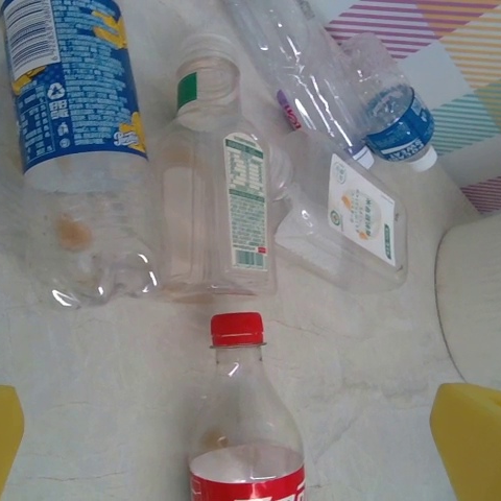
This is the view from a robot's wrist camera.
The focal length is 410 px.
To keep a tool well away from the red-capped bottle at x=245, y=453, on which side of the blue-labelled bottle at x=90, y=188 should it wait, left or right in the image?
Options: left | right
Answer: left
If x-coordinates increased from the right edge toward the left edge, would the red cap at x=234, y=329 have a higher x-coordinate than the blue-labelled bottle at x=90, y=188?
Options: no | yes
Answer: no
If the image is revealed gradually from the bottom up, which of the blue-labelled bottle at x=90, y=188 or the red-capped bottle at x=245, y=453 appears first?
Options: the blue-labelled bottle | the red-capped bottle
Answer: the red-capped bottle
